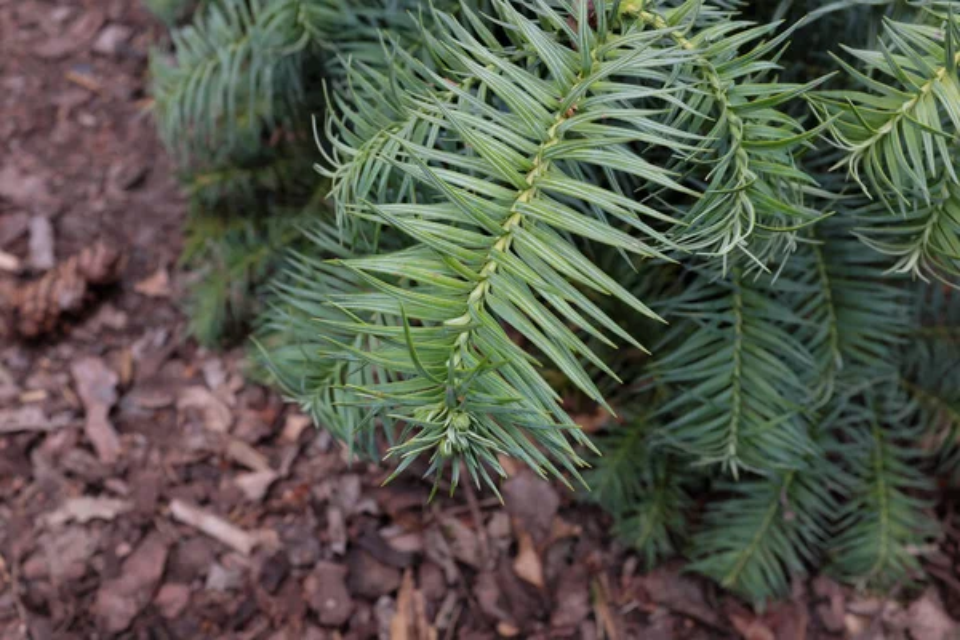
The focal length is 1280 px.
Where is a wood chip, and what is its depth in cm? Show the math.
Pixel: (98, 405)
Opposite edges: (88, 357), (109, 463)
Size in the image = sqrt((109 - 88)**2 + (463 - 357)**2) = 108 px
Physical size ~ 5.2 cm
Distance from the camera = focal length * physical size / size in the image = 1280 * 5.2 / 108 = 61.6 cm
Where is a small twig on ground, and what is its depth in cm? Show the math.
Pixel: (477, 520)
Opposite edges: (464, 469), (488, 564)
Size in the image = sqrt((488 - 464)**2 + (564 - 469)**2) = 98 px
Physical size ~ 4.5 cm
Distance from the camera = focal length * physical size / size in the image = 1280 * 4.5 / 98 = 58.8 cm
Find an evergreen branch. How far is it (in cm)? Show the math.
Pixel: (735, 376)
Opposite edges: (712, 276), (752, 469)
Size in the image = sqrt((752 - 712)**2 + (469 - 276)**2) = 197 px
Physical size ~ 7.4 cm
Distance from the camera = focal length * physical size / size in the image = 1280 * 7.4 / 197 = 48.1 cm
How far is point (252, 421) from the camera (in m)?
0.618
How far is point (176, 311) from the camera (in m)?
0.651
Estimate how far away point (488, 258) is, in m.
0.368
